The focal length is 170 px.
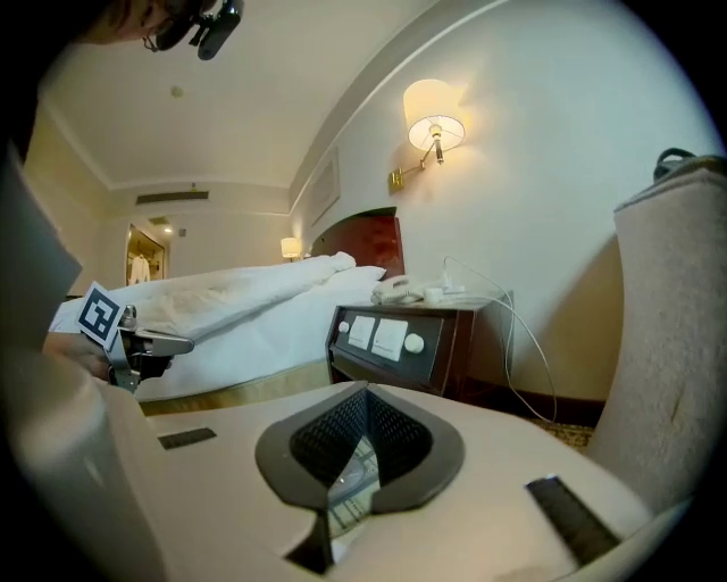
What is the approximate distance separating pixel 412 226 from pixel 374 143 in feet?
2.565

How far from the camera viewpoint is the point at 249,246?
2650 mm

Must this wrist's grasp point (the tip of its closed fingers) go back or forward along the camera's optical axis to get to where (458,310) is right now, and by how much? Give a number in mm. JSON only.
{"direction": "forward", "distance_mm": 172}

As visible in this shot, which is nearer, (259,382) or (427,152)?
(259,382)

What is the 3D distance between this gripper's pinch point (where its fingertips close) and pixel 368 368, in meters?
0.335

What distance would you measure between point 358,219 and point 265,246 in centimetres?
238.0

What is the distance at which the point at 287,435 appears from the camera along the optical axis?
54mm

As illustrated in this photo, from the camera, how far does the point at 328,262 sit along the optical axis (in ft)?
2.808

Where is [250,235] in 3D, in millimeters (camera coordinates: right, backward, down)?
(-2031, -2668, -1066)

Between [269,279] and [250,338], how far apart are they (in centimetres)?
21.1

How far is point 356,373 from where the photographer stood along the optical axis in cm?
46.9

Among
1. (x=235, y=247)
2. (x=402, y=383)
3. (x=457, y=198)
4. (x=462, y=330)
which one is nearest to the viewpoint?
(x=462, y=330)

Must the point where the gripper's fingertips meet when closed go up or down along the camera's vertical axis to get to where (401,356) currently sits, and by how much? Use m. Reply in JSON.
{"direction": "down", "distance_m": 0.079}

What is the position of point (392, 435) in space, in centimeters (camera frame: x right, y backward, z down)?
(1.6, -7.6, 7.6)

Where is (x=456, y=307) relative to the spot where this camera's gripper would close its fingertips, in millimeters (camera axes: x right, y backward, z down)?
(180, -190, -30)

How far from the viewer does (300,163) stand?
8.029ft

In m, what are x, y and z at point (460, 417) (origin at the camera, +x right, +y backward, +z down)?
(0.045, -0.063, 0.057)

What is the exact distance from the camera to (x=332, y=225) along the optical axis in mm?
1566

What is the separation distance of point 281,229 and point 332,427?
3.557 m

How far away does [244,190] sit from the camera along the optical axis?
2583 mm

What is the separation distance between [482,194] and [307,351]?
3.109 feet

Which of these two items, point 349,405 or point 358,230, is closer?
point 349,405

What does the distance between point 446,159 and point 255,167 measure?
326.6 centimetres

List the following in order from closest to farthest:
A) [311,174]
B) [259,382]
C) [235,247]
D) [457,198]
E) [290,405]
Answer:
[290,405], [259,382], [457,198], [311,174], [235,247]

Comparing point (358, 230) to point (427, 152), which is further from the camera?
point (358, 230)

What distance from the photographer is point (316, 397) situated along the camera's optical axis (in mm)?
87

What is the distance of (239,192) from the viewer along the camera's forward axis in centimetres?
252.5
